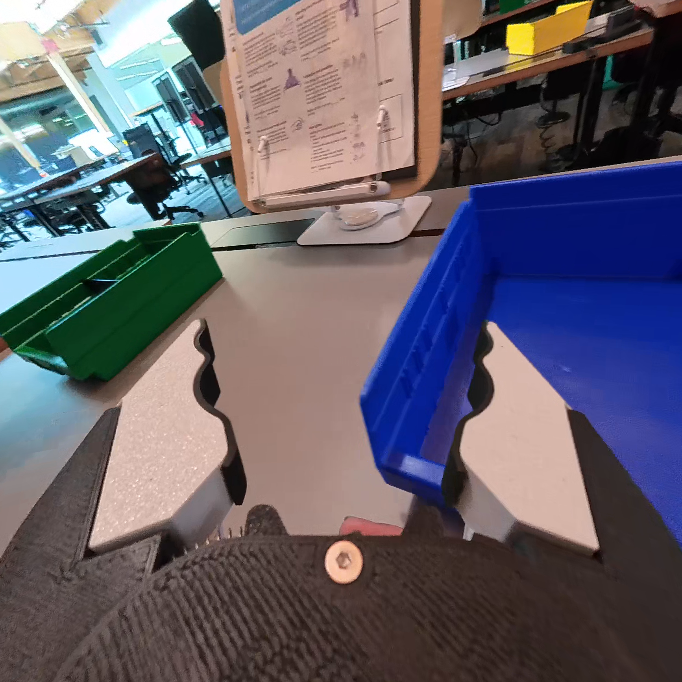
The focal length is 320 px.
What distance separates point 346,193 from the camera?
428 millimetres

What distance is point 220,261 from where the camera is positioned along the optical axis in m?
0.671

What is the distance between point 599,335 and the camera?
10.77 inches

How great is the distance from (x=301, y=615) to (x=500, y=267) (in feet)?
1.297

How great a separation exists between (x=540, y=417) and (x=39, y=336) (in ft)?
2.306

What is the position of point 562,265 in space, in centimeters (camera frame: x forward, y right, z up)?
(33.2, 23.4, 8.1)

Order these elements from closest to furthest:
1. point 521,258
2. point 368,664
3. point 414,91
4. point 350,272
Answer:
point 368,664
point 521,258
point 414,91
point 350,272

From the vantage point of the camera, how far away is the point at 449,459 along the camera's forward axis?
2.94 inches

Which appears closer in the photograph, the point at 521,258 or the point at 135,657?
the point at 135,657

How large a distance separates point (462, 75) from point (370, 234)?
1.445 metres

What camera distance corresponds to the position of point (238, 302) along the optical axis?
51.8 centimetres

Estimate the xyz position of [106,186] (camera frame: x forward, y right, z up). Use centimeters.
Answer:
(308.0, -225.5, 149.2)

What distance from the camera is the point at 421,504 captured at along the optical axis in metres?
0.223

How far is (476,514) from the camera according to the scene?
2.66 inches

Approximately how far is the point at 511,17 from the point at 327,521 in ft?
14.679

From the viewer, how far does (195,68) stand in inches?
92.42

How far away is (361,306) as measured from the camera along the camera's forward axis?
0.411m

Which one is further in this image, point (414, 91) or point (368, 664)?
point (414, 91)

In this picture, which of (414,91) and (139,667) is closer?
(139,667)

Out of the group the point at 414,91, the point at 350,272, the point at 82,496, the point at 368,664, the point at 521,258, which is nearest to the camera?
the point at 368,664

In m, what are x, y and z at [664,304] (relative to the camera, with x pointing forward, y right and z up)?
(0.276, 0.285, 0.032)

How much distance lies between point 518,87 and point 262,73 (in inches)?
53.23
